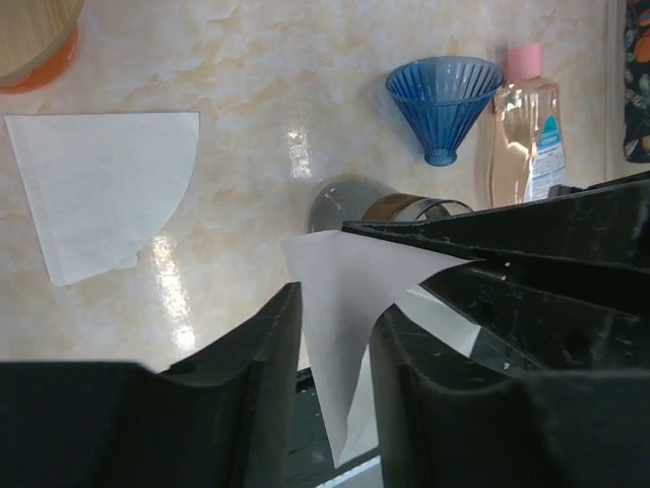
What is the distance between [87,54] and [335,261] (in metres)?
0.23

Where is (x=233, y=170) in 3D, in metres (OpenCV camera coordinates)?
(-0.078, -0.059, 0.317)

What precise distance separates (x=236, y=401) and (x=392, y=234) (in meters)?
0.12

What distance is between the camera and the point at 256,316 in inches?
4.28

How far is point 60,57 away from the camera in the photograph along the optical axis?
247 mm

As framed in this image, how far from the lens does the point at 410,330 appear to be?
0.10 meters

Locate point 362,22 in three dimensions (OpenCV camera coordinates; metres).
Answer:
(0.027, -0.189, 0.337)

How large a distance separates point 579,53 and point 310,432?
1.704ft

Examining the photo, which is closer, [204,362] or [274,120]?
[204,362]

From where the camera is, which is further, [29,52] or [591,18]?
[591,18]

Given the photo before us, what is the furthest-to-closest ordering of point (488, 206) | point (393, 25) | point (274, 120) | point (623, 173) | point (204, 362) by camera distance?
1. point (623, 173)
2. point (488, 206)
3. point (393, 25)
4. point (274, 120)
5. point (204, 362)

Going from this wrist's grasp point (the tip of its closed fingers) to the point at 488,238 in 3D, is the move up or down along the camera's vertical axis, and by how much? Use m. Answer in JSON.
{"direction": "up", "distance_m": 0.021}

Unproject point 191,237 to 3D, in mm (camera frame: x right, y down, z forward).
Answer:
(-110, -6, 314)

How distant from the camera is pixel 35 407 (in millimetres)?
32

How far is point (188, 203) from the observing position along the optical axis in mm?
307

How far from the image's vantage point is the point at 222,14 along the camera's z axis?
0.952ft

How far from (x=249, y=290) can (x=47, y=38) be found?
0.770 ft

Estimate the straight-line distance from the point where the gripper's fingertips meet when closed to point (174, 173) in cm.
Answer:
20.4

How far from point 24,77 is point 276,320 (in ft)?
0.81

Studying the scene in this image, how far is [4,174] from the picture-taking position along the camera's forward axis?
25.5cm

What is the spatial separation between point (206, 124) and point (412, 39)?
0.20 meters

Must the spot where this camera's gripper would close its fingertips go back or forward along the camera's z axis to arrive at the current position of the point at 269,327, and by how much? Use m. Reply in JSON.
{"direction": "back", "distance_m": 0.050}

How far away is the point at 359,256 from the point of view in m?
0.16

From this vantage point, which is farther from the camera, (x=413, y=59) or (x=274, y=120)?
(x=413, y=59)

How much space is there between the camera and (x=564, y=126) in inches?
18.61

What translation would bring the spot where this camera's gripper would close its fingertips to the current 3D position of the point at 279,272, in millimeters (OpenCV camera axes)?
(-46, 6, 203)

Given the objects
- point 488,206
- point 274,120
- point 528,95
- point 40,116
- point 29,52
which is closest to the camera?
point 29,52
